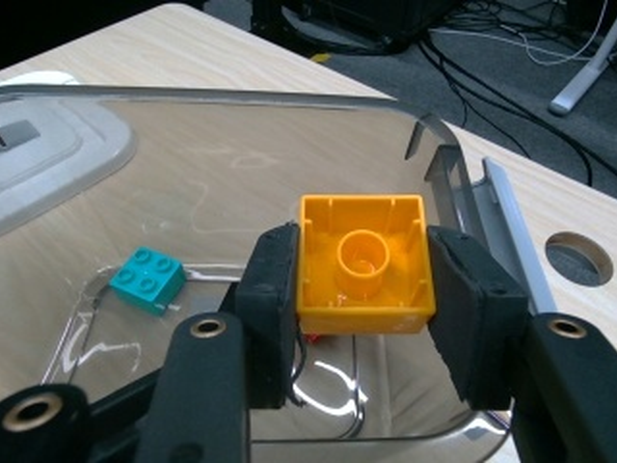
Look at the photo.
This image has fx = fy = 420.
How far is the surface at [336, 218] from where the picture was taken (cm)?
Approximately 11.7 cm.

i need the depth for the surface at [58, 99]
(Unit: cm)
Approximately 20.9 cm.

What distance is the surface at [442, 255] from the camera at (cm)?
Approximately 8.8 cm.

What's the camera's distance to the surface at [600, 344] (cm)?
Approximately 6.2 cm.

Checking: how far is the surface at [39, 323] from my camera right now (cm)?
Approximately 26.8 cm.

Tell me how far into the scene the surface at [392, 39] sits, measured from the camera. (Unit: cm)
Approximately 166.5 cm.

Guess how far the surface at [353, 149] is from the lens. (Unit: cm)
Approximately 22.2 cm.

